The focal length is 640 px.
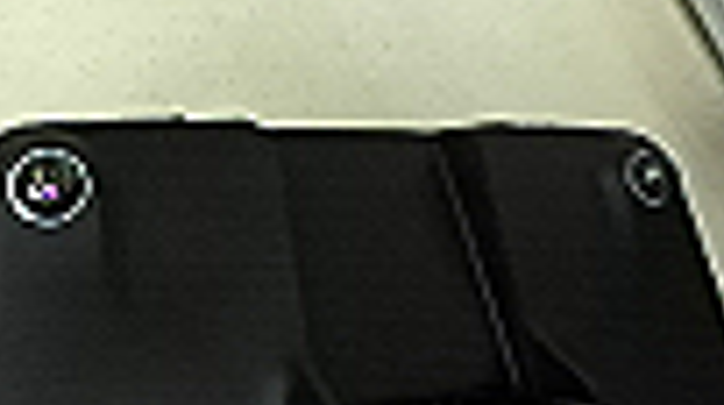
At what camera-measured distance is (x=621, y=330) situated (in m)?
0.585

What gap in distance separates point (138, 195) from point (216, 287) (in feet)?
0.278

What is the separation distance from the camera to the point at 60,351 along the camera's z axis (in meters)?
0.381

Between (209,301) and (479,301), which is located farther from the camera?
(479,301)

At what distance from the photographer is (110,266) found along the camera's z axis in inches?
16.13

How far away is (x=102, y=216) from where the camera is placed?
41.8 cm

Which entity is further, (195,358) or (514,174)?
(514,174)

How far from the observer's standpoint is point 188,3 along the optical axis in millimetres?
822

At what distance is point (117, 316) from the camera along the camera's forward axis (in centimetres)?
40.1

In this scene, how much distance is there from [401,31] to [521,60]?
8.15 inches

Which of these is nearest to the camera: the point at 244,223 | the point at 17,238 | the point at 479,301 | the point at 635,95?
the point at 17,238

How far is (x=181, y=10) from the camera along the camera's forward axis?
816 mm

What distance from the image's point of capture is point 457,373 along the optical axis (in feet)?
1.739

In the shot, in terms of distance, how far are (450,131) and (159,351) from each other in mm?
349

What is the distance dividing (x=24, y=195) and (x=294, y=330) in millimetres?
202

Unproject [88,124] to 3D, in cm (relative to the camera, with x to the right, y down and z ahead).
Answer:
(-19.4, -5.6, 43.9)

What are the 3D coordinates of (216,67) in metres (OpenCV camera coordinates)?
(-0.187, -0.174, 0.816)

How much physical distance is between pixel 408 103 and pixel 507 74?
18.6 cm

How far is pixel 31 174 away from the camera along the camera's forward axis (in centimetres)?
40.6

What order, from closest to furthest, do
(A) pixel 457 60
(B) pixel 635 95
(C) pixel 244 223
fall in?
(C) pixel 244 223, (A) pixel 457 60, (B) pixel 635 95

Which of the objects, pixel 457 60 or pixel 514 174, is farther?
pixel 457 60

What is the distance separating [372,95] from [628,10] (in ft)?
1.761

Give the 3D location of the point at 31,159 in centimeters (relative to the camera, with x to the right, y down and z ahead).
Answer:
(-22.1, -2.9, 40.9)
